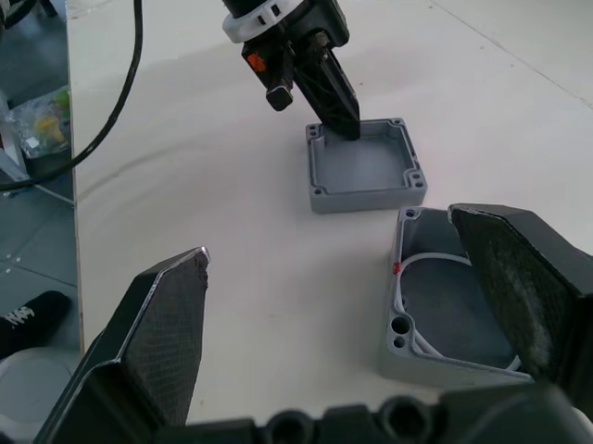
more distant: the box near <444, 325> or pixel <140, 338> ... the box near <444, 325>
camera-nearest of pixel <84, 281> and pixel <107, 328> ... pixel <107, 328>
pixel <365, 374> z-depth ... 177 millimeters
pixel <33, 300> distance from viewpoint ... 941 millimeters
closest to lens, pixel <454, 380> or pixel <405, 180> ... pixel <454, 380>
